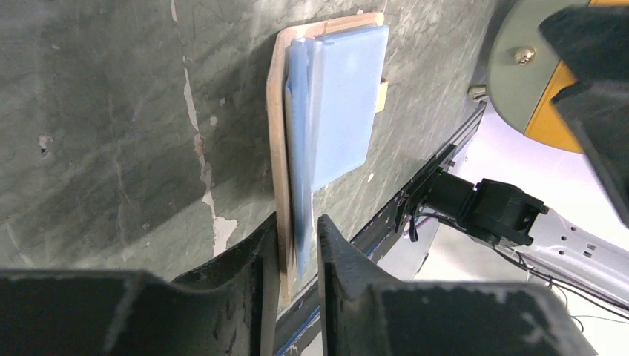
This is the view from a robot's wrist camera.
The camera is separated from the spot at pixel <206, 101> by 12.9 centimetres.
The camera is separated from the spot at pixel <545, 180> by 66.2 centimetres.
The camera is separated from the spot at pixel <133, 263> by 13.5 centimetres.
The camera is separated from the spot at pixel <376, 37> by 17.7 centimetres.
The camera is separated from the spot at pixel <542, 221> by 40.7 centimetres.
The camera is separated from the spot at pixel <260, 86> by 14.9 centimetres.
